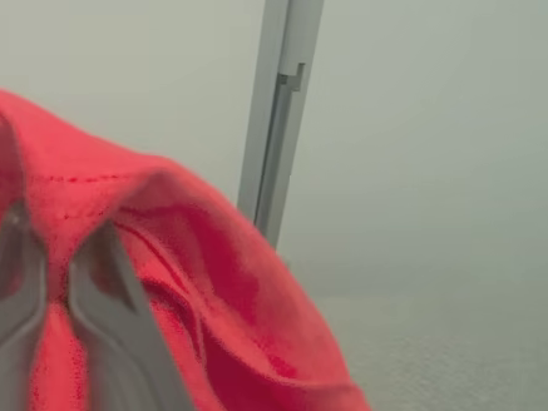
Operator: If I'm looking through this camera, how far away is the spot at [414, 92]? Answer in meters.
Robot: Its depth is about 0.855m.
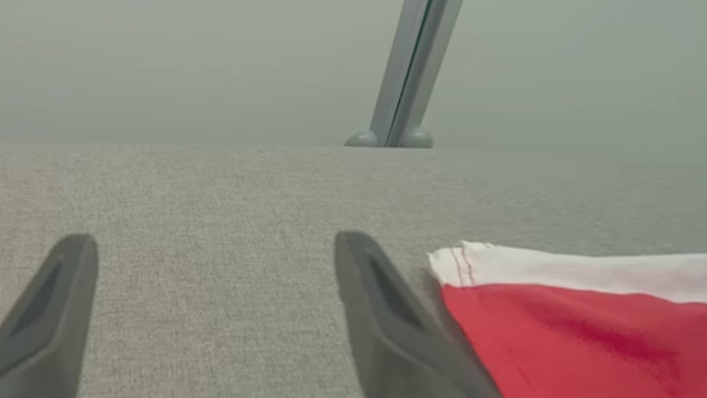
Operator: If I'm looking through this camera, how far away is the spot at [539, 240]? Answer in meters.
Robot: Its depth is about 0.339m.
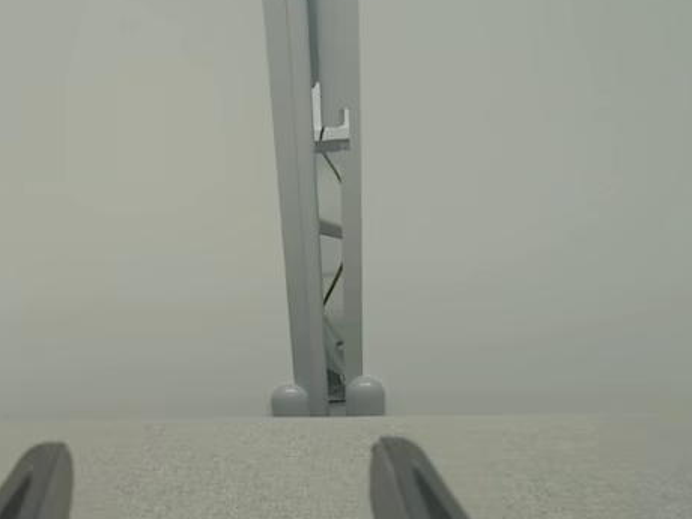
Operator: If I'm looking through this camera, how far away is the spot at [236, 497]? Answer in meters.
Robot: Its depth is about 0.369m.
